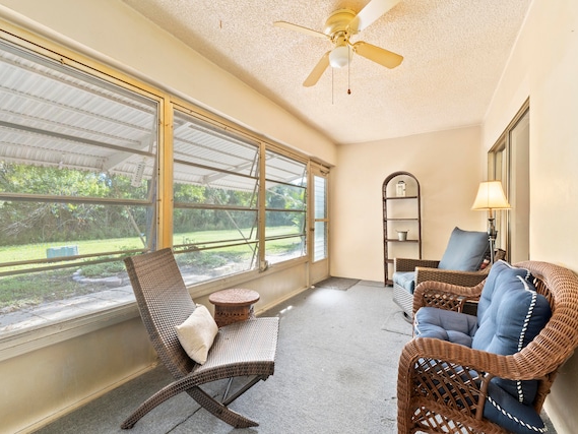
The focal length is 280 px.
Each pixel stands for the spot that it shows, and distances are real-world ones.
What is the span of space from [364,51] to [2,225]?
2451 millimetres

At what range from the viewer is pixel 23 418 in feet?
4.74

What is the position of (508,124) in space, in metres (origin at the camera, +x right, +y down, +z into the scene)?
(1.99, -0.85, 2.68)

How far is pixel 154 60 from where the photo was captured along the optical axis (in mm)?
2025

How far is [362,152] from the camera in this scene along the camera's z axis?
5.19m

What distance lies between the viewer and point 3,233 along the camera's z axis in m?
1.42

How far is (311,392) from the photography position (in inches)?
73.2

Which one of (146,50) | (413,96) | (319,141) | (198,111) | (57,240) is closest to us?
(57,240)

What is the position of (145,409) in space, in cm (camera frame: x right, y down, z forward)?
(-78, 104, 149)

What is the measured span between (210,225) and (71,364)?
4.87 ft

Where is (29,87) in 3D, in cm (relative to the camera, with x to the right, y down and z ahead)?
(-149, -74, 153)

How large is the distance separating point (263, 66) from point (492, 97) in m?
2.71

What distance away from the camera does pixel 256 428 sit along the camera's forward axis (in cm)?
153

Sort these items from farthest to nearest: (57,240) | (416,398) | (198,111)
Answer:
1. (198,111)
2. (57,240)
3. (416,398)

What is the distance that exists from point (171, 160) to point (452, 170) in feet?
13.8

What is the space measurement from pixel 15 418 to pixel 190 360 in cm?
93

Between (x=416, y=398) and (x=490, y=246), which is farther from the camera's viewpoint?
(x=490, y=246)

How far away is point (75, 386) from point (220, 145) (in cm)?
228

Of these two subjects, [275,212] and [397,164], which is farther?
[397,164]

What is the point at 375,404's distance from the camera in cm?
178

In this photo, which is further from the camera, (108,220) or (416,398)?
(108,220)

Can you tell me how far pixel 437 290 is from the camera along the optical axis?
83.6 inches

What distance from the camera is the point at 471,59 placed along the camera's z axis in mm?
2604
